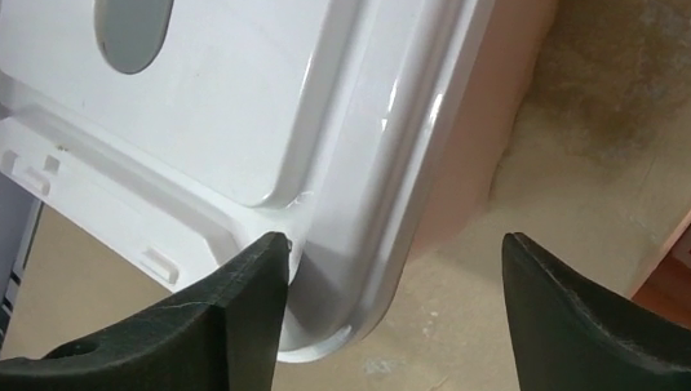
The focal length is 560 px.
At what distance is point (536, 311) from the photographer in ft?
0.365

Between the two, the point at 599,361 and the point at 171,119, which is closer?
the point at 599,361

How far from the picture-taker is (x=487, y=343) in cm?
28.1

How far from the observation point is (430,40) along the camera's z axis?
12.8cm

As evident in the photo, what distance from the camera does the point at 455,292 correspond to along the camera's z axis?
0.950 ft

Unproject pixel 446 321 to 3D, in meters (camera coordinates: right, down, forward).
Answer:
(0.054, 0.067, 0.294)

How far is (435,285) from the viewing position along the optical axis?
296 millimetres

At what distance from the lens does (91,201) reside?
0.200 metres

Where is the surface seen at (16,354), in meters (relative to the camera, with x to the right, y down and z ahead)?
(-0.291, 0.141, 0.530)

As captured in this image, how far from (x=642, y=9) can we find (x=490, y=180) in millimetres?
101

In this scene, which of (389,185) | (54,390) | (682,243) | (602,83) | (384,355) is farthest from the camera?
(384,355)

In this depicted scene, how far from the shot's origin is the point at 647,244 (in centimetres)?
23.6

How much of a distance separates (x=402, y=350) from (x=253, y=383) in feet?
0.668

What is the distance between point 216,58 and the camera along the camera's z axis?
0.160m

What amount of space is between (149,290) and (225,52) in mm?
307

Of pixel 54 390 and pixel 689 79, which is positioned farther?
pixel 689 79

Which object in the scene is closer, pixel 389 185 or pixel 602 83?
pixel 389 185

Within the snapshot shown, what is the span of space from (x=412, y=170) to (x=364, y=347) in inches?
8.13

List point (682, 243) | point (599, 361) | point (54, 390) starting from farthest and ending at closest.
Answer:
point (682, 243), point (599, 361), point (54, 390)

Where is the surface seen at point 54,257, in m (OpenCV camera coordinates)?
(-0.239, 0.051, 0.489)

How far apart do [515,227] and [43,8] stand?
21.6 centimetres

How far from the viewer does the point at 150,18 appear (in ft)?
0.575

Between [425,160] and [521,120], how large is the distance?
0.481 ft
